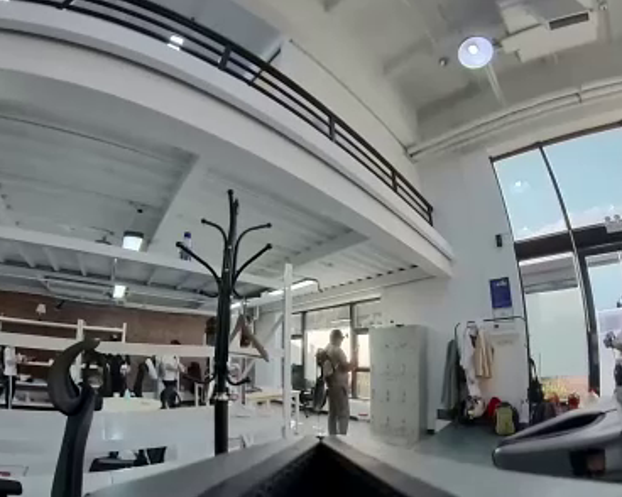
The depth of pixel (479, 372) is 279 cm.
Out of pixel (359, 338) and pixel (502, 335), the one further from the camera is pixel (359, 338).
In the depth comparison of pixel (511, 359) and pixel (286, 183), the closer one is pixel (286, 183).
The distance from the camera to pixel (521, 146) is 361 cm.
